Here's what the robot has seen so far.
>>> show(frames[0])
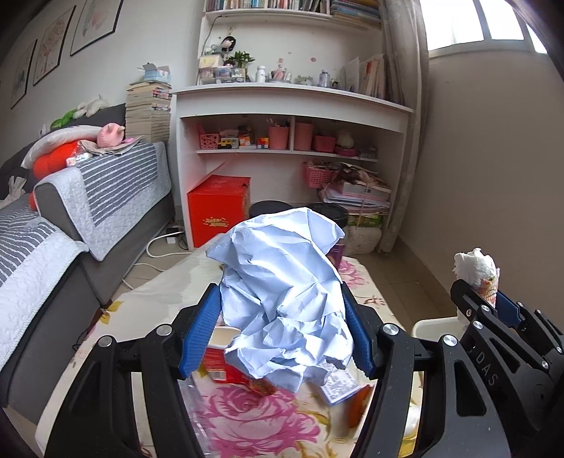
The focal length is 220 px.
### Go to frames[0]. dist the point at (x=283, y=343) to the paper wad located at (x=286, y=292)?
Close to 2.5 cm.

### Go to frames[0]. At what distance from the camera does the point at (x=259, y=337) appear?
Roughly 8.8 cm from the viewpoint.

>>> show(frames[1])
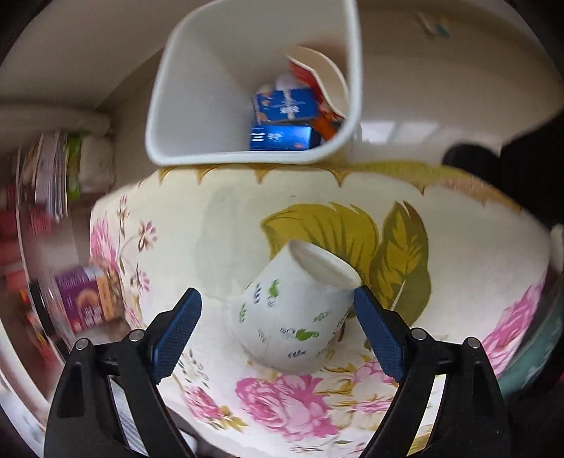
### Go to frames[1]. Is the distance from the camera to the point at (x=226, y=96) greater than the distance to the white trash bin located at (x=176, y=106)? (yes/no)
Yes

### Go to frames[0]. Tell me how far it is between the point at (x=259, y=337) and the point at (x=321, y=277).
That's roughly 4.3 cm.

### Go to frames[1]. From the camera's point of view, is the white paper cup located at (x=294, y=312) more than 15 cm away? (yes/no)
No

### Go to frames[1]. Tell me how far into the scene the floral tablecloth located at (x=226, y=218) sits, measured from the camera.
It's about 18.2 cm away.

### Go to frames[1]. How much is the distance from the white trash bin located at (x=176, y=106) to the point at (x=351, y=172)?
Best guess: 22.7 cm.

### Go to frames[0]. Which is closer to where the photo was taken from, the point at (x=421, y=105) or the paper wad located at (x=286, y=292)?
The paper wad located at (x=286, y=292) sits closer.

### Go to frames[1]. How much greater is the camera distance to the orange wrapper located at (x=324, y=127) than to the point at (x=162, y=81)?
That's about 12.9 cm.

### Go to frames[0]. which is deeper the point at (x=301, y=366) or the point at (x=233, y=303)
The point at (x=233, y=303) is the farther one.

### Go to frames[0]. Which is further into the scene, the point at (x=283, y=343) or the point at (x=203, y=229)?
The point at (x=203, y=229) is the more distant one.

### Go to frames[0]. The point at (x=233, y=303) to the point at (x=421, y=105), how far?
That's roughly 105.8 cm.

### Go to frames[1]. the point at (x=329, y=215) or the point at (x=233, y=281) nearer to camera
The point at (x=329, y=215) is nearer.

